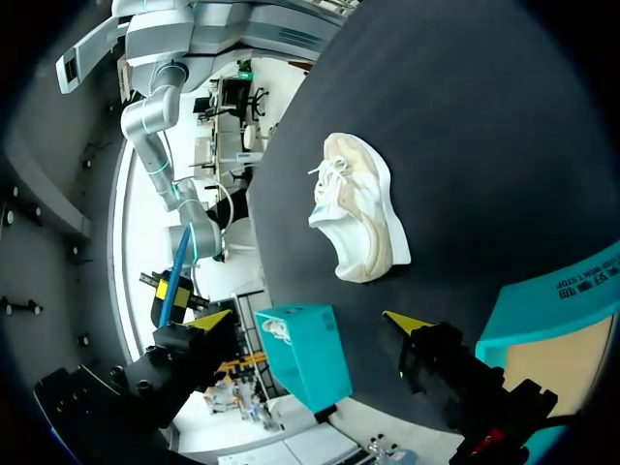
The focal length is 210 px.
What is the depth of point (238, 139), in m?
3.923
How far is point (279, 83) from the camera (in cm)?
242.5
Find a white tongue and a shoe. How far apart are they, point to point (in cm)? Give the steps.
White tongue: at (325, 212), depth: about 28.8 cm
Shoe: at (354, 213), depth: about 28.2 cm
Offset across the image: about 3.9 cm
Depth offset = 28.8 - 28.2 = 0.6 cm
Distance = sqrt(offset across the image^2 + depth offset^2) = sqrt(3.9^2 + 0.6^2) = 3.9 cm
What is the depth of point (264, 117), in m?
2.960
